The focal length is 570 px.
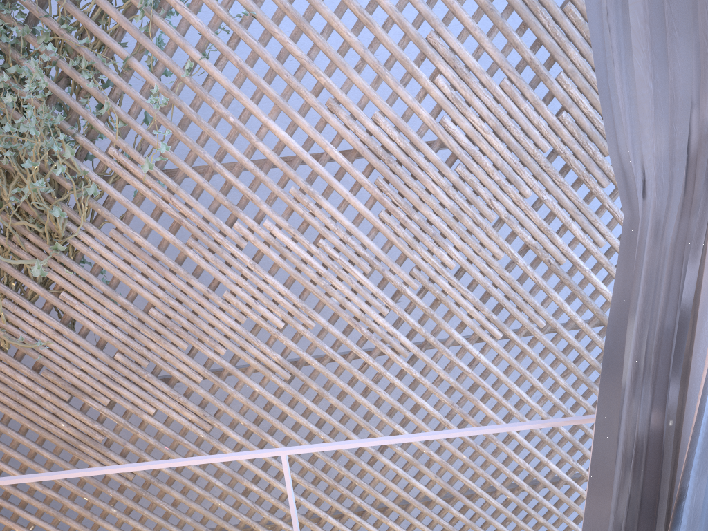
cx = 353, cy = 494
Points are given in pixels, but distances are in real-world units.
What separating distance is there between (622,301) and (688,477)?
0.91ft

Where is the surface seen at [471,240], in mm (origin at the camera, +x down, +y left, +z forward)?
(-1038, -483, 2332)

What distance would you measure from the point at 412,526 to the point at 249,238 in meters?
1.52

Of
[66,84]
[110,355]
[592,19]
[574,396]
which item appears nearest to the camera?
[592,19]

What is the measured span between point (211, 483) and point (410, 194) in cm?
150

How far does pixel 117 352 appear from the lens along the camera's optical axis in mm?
2398

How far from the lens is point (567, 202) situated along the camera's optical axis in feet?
7.61

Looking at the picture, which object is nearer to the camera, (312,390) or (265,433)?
(265,433)

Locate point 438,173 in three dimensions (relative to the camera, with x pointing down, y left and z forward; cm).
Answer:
(-125, -33, 222)

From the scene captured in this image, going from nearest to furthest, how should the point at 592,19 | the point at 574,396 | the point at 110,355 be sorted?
1. the point at 592,19
2. the point at 574,396
3. the point at 110,355

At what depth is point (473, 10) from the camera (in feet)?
9.78

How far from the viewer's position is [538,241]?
7.80 ft

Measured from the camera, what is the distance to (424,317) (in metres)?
2.49

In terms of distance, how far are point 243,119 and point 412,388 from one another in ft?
4.06

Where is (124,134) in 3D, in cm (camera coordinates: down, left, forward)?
(-133, 85, 210)

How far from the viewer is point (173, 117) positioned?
10.4 ft

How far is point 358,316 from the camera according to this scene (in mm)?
2399

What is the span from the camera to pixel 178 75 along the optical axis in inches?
78.8

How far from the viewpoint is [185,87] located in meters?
3.10

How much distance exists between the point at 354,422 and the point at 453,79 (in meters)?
2.10

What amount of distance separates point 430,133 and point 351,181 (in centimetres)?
51

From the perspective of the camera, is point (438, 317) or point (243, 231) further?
point (438, 317)

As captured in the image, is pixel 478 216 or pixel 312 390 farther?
pixel 312 390
